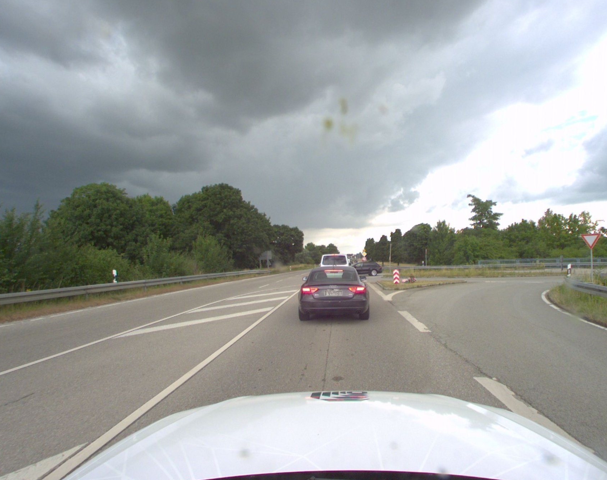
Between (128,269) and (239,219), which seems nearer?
(128,269)

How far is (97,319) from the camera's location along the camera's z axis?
1018 cm

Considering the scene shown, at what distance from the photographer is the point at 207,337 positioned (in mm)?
7258

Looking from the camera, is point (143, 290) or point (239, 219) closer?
point (143, 290)

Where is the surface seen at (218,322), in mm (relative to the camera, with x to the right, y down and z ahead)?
(-2140, 2121, 9133)

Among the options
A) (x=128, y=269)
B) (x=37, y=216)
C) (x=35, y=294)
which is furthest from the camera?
(x=128, y=269)

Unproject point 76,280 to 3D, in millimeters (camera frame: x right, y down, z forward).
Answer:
(-9902, 1792, 16260)

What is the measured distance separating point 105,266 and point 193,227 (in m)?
26.9

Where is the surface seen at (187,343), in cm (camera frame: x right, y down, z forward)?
(-223, 199, 689)

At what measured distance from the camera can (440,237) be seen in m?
60.6

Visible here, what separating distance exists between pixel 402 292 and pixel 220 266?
20.8 meters

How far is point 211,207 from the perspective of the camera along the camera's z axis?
45087 millimetres

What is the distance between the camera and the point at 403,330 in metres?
7.26

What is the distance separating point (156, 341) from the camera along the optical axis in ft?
23.3

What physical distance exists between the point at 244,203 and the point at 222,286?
2877 centimetres

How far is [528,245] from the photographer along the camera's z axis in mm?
53080

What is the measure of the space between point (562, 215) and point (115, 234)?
61.5m

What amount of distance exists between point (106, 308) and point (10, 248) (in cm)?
421

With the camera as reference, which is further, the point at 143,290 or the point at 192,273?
the point at 192,273

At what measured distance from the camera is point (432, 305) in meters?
11.0

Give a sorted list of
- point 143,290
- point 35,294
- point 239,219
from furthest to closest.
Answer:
point 239,219
point 143,290
point 35,294

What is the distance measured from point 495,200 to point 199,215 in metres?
39.7

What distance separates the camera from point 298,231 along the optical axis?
3154 inches
